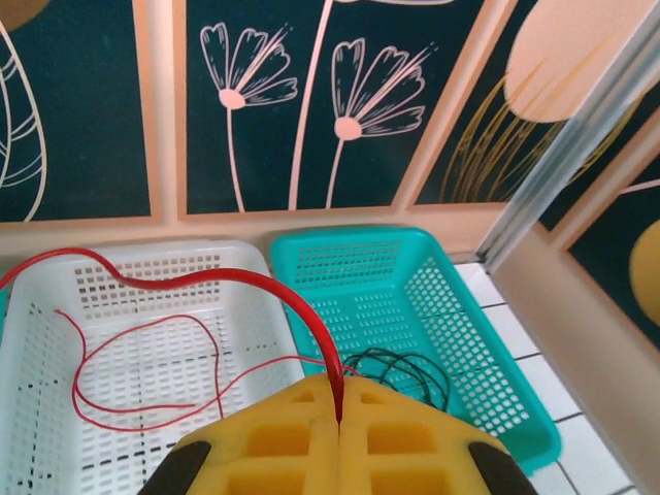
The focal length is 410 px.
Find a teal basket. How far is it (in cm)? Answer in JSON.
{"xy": [384, 286], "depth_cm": 66.9}
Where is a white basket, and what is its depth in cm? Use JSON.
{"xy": [54, 454], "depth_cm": 39.1}
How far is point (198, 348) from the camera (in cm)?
52.4
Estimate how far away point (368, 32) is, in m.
0.425
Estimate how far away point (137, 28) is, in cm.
35.5
